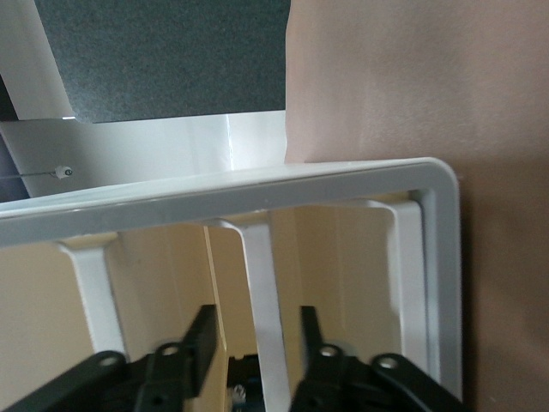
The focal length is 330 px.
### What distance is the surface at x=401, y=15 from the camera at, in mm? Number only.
184

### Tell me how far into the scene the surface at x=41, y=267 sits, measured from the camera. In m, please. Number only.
0.165

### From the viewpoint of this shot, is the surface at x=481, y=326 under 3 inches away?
no

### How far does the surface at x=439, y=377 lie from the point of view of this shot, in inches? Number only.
6.0

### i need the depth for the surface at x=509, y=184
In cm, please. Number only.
12.3

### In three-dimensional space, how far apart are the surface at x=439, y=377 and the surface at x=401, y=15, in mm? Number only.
189

